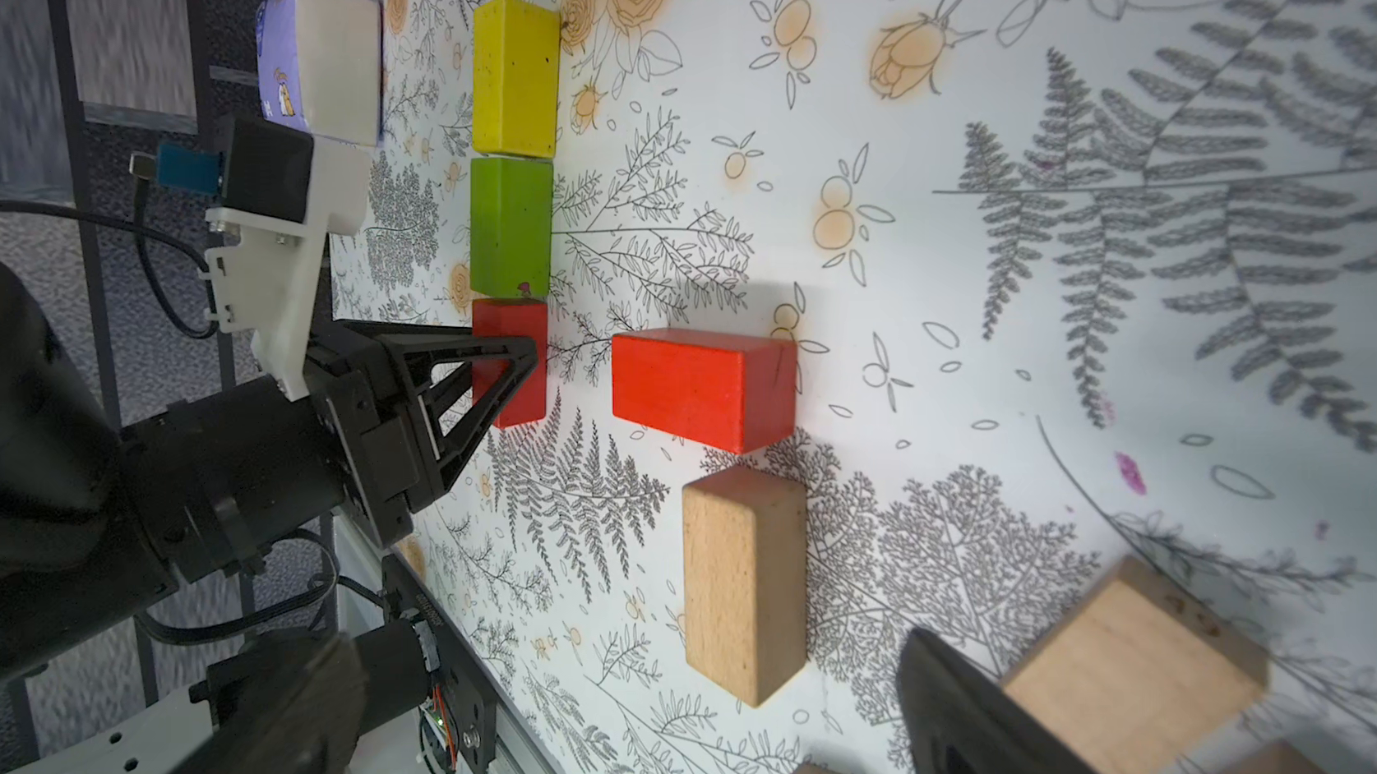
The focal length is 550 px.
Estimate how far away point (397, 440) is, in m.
0.199
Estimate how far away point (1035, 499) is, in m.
0.134
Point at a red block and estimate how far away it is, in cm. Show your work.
Position in the image: (698, 384)
Endpoints: (613, 380), (794, 400)
Size in the image = sqrt((794 - 613)^2 + (400 - 380)^2) = 182 px
True size ≈ 6.2 cm
Depth = focal length * true size / size in the image = 550 * 6.2 / 182 = 18.7 cm
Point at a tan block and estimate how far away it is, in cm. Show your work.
Position in the image: (741, 504)
Endpoints: (685, 585), (806, 585)
Size in the image = 806 - 685 = 121 px
True size ≈ 3.9 cm
Depth = focal length * true size / size in the image = 550 * 3.9 / 121 = 17.7 cm
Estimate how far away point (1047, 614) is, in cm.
13.4
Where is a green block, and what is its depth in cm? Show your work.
Position in the image: (511, 186)
Endpoints: (471, 227), (551, 227)
Size in the image = 551 - 471 = 80 px
True size ≈ 3.8 cm
Depth = focal length * true size / size in the image = 550 * 3.8 / 80 = 26.1 cm
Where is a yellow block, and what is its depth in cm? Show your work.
Position in the image: (511, 117)
Endpoints: (474, 76), (558, 78)
Size in the image = sqrt((558 - 474)^2 + (78 - 76)^2) = 84 px
True size ≈ 3.8 cm
Depth = focal length * true size / size in the image = 550 * 3.8 / 84 = 24.9 cm
